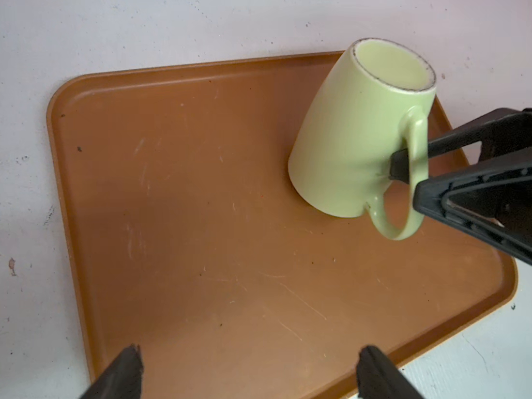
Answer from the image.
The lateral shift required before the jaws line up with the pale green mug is 7.6 centimeters right.
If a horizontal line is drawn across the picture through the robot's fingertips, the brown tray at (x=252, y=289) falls above it.
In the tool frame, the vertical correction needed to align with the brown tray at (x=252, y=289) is 9.0 centimeters down.
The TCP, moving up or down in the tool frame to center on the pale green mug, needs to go 2.7 centimeters up.
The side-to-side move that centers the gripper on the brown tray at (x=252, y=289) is 0.3 centimeters right.
